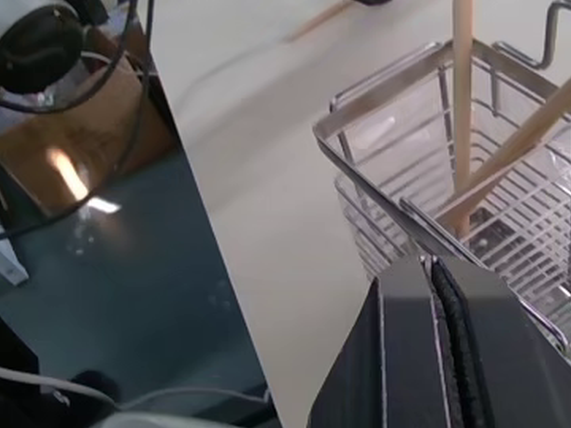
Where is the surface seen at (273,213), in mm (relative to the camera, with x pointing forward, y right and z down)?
(430, -7, 0)

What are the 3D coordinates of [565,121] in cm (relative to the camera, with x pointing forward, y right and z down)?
(23.0, 10.7, -3.5)

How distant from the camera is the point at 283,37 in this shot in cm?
57.8

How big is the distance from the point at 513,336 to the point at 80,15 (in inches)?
15.21

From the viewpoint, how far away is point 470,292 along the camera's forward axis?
0.076 metres

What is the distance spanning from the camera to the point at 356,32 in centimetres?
55.0

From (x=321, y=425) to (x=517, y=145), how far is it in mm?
183

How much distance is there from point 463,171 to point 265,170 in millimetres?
212

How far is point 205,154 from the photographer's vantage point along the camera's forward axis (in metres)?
0.495

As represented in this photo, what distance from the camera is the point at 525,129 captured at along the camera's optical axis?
0.718 ft

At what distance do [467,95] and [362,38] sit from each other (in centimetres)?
29.5

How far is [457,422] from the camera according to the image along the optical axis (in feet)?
0.203

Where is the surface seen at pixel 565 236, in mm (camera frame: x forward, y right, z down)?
(288, 134, 11)

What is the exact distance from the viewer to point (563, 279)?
12.17 inches

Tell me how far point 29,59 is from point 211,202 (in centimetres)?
14.9

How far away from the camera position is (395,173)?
42.0 cm

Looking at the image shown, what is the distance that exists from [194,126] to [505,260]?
291 mm

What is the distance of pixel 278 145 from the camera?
0.477 m
